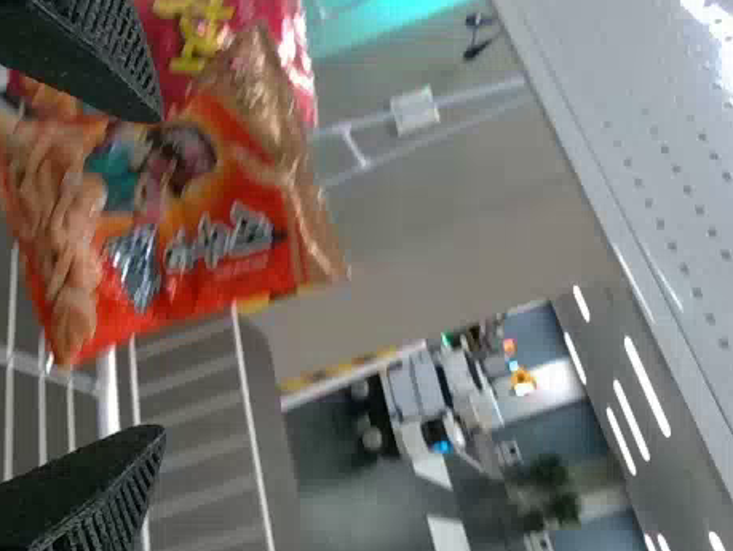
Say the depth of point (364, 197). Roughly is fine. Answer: I'd say 1637 millimeters.
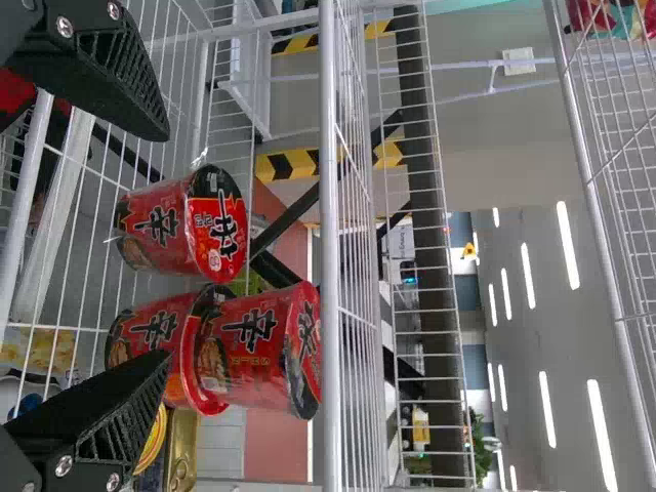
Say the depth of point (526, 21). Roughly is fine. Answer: I'd say 1696 millimeters.
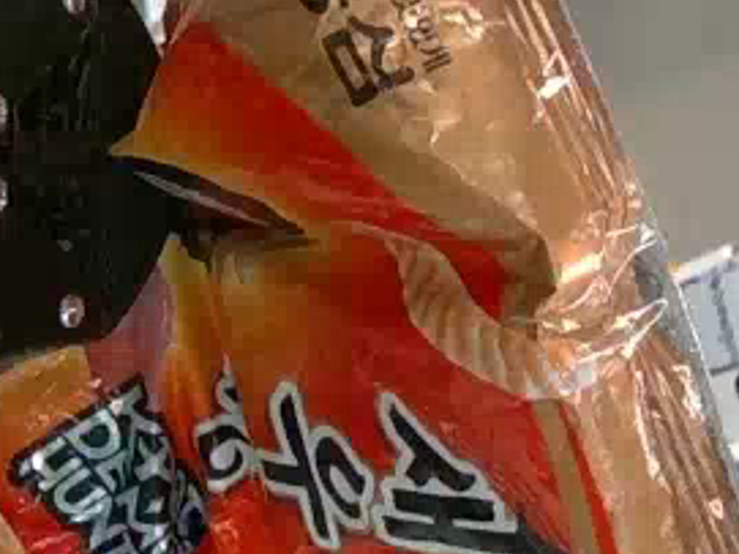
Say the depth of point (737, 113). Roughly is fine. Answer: I'd say 1525 millimeters.
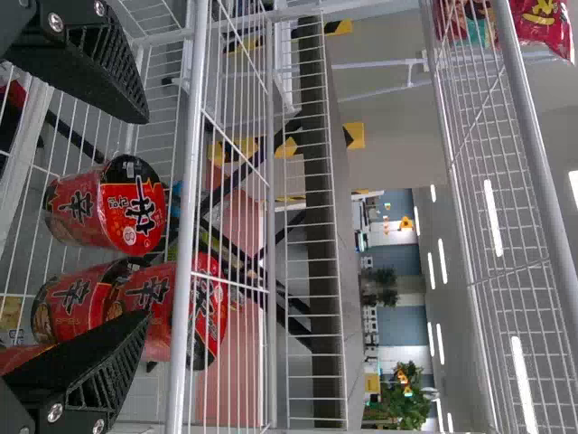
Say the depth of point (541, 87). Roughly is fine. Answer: I'd say 1489 millimeters.
